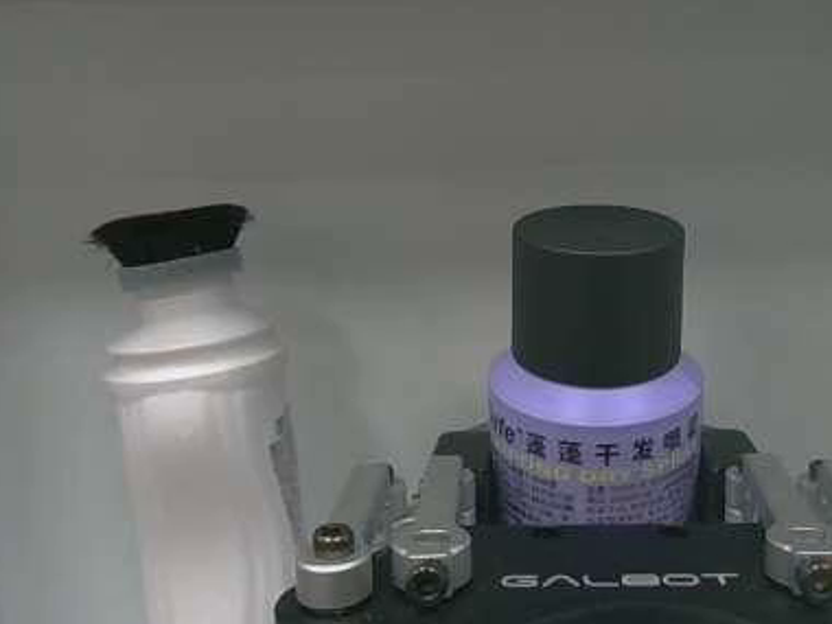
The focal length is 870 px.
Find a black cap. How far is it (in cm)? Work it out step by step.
Pixel: (156, 239)
Edge pixels: (98, 247), (241, 226)
Span in pixels = sqrt((241 - 98)**2 + (247 - 226)**2) = 145 px
Real span ~ 3.0 cm
Distance = focal length * real span / span in pixels = 870 * 3.0 / 145 = 18.0 cm
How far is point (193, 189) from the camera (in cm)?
24.8
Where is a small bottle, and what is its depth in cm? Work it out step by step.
Pixel: (195, 377)
Edge pixels: (131, 497), (294, 481)
Span in pixels = sqrt((294 - 131)**2 + (497 - 481)**2) = 164 px
Real span ~ 3.5 cm
Distance = focal length * real span / span in pixels = 870 * 3.5 / 164 = 18.6 cm
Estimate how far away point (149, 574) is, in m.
0.192
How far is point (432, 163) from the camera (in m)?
0.249
